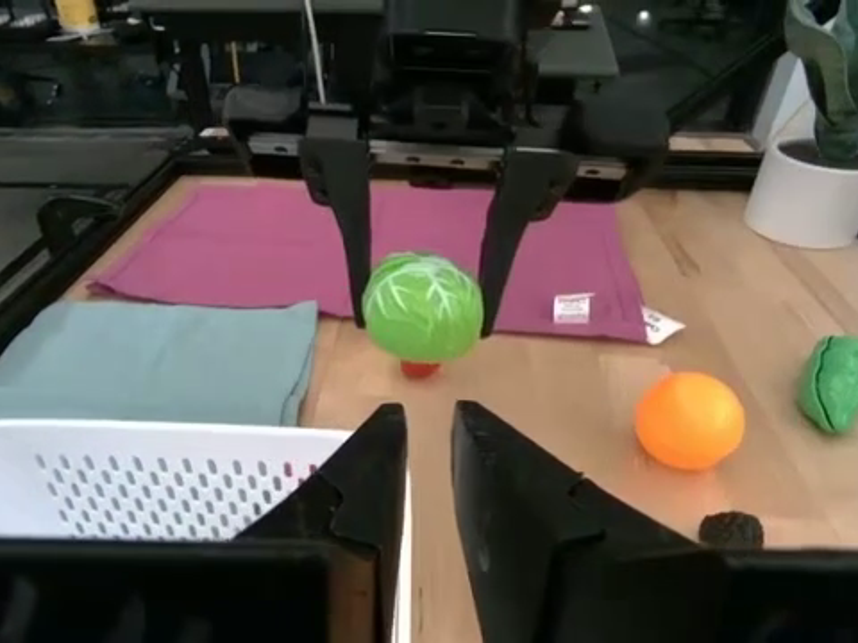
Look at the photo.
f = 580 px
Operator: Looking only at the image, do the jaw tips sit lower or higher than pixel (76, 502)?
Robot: In the image, the jaw tips appear higher than pixel (76, 502).
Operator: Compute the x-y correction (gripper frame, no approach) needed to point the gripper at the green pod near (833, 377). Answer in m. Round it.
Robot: Move the gripper 0.27 m right and 0.09 m down.
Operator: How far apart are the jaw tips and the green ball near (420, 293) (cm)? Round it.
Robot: Around 12 cm, I'd say.
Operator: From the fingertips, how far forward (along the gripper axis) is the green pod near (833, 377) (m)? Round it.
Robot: Roughly 0.22 m.
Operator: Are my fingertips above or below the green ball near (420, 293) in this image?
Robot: In the image, the fingertips are below the green ball near (420, 293).
